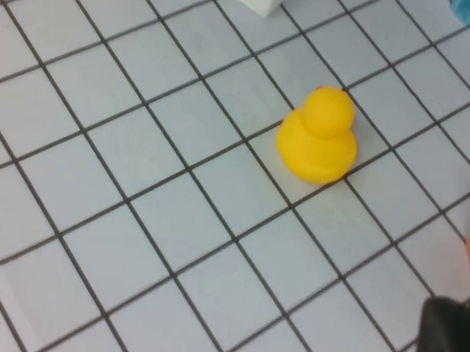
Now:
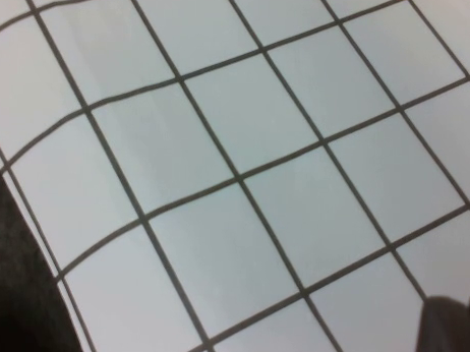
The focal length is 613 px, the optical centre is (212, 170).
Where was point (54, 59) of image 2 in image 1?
[1, 314]
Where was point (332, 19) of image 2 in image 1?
[229, 238]
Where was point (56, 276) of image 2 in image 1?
out of view
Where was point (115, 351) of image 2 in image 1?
out of view
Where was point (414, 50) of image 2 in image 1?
[297, 257]
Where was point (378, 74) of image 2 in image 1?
[268, 285]
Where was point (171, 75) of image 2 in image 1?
[98, 313]
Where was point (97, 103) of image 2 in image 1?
[37, 350]
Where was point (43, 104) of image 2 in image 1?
out of view
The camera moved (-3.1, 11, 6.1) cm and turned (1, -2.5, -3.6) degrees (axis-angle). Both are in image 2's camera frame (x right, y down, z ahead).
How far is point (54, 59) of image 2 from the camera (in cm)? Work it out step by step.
Same point in image 1: (1, 314)
Lens distortion: small
Corrected for the turn = (1, 314) rotated by (-1, 2.5, 3.6) degrees = (21, 311)
Shift in y = 311 − 59 = 252 px
Pixels from centre = 311 − 170 = 141 px
Depth = (focal length × move down − pixels from centre × move ahead) ÷ shift = (613 × 11 − 141 × 6.1) ÷ 252 = (6743 − 860.1) ÷ 252 = 5882.9 ÷ 252 = 23.3 cm
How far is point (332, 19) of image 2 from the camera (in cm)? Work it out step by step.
Same point in image 1: (229, 238)
Lens distortion: small
Corrected for the turn = (229, 238) rotated by (-1, 2.5, 3.6) degrees = (251, 251)
Shift in y = 251 − 19 = 232 px
Pixels from centre = 251 − 170 = 81 px
Depth = (focal length × move down − pixels from centre × move ahead) ÷ shift = (613 × 11 − 81 × 6.1) ÷ 232 = (6743 − 494.1) ÷ 232 = 6248.9 ÷ 232 = 26.9 cm
